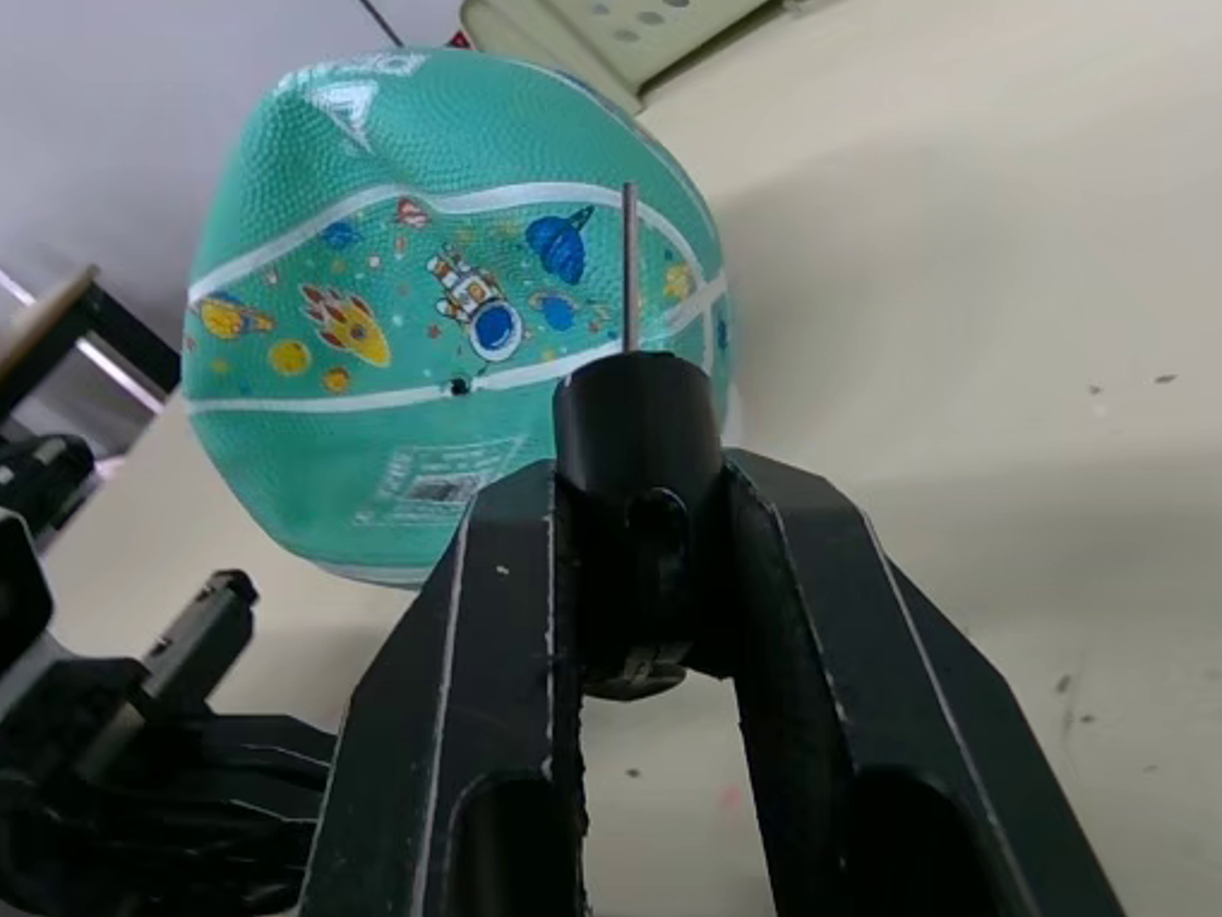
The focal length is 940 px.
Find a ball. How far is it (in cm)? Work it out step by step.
Location: (406, 272)
Endpoints: (190, 417), (669, 156)
Span in pixels = sqrt((669 - 190)^2 + (417 - 156)^2) = 545 px
Physical span ≈ 17.2 cm
Depth = focal length * physical span / span in pixels = 940 * 17.2 / 545 = 29.7 cm
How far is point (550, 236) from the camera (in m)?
0.238
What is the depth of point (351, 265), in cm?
29.5
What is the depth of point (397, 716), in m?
0.065
